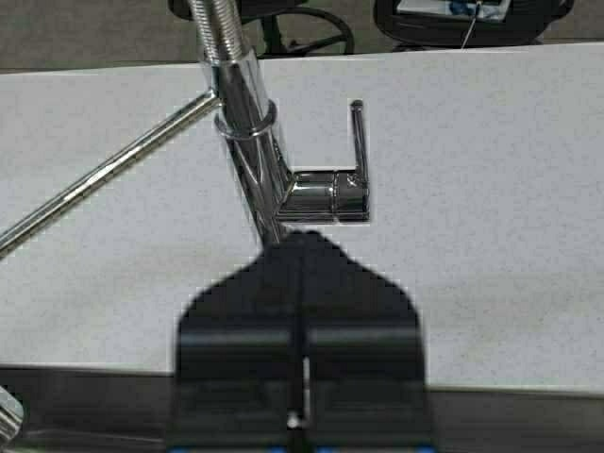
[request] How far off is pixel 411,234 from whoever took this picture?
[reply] Roughly 62.3 cm.
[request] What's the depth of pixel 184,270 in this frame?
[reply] Roughly 63.4 cm.
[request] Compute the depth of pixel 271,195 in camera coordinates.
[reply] Roughly 40.7 cm.
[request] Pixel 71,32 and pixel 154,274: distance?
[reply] Roughly 207.2 cm.
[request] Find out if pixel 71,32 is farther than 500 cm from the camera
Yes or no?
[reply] No.
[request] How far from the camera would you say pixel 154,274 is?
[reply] Roughly 63.7 cm.
